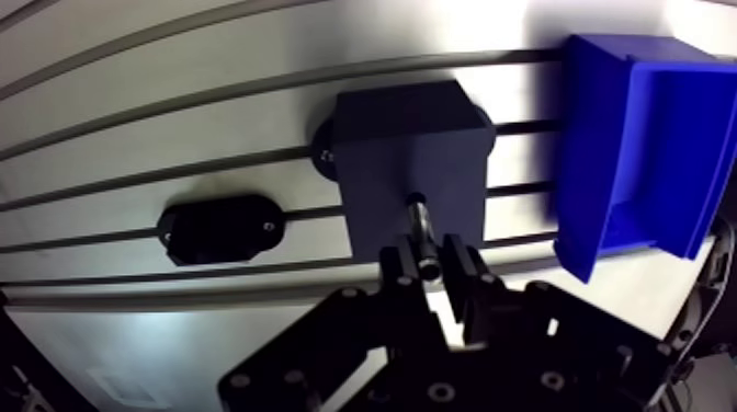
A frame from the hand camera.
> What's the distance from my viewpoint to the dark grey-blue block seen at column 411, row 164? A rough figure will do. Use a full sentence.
In this image, the depth of the dark grey-blue block seen at column 411, row 164 is roughly 20 centimetres.
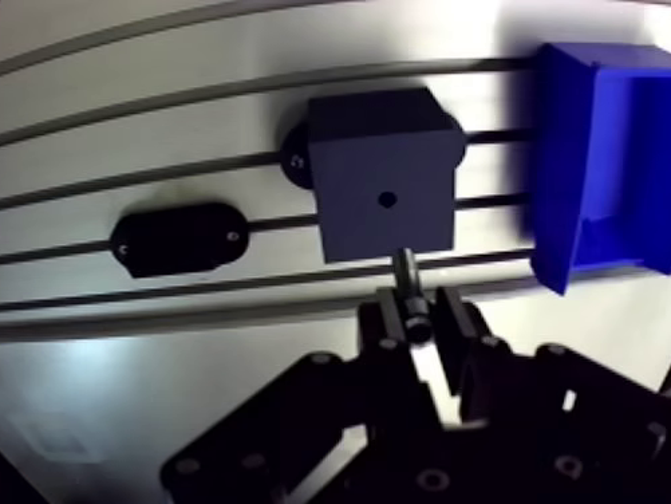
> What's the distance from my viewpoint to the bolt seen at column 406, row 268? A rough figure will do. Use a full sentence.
In this image, the depth of the bolt seen at column 406, row 268 is roughly 19 centimetres.
